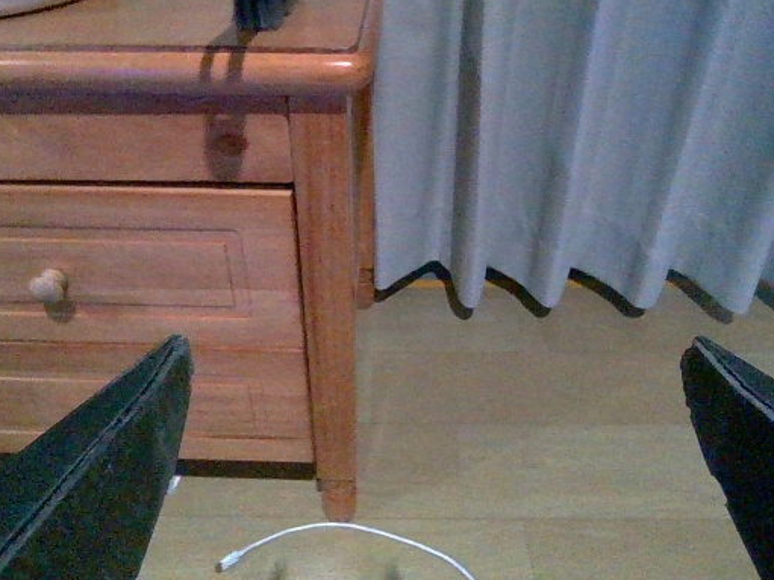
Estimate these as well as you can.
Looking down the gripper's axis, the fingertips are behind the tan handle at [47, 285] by 29.4 centimetres.
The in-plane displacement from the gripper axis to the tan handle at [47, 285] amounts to 26.5 centimetres to the left and 20.0 centimetres down.
